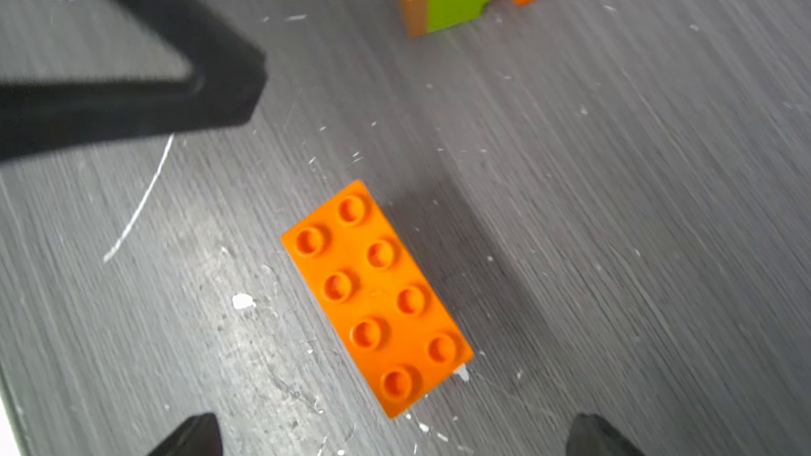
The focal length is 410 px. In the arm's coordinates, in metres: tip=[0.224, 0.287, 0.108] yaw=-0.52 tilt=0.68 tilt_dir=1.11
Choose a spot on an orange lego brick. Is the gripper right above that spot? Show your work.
Orange lego brick: at (405, 343)
Where the gripper would land: (414, 406)
Gap right in the picture ≈ -0.004 m
Gap up in the picture ≈ 0.016 m
Picture right, in the arm's axes = (cos(yaw), sin(yaw)) = (cos(-0.52), sin(-0.52)) = (0.868, -0.497)
Picture up, in the arm's axes = (-sin(yaw), cos(yaw)) = (0.497, 0.868)
Move = gap right × picture right + gap up × picture up = -0.004 × (0.868, -0.497) + 0.016 × (0.497, 0.868) = (0.004, 0.016) m
New position = tip + move = (0.224, 0.287) + (0.004, 0.016) = (0.228, 0.303) m
Length of the move = √(0.004² + 0.016²) = 0.016 m
Lined up (within 0.02 m)? 0.016 < 0.02, so yes
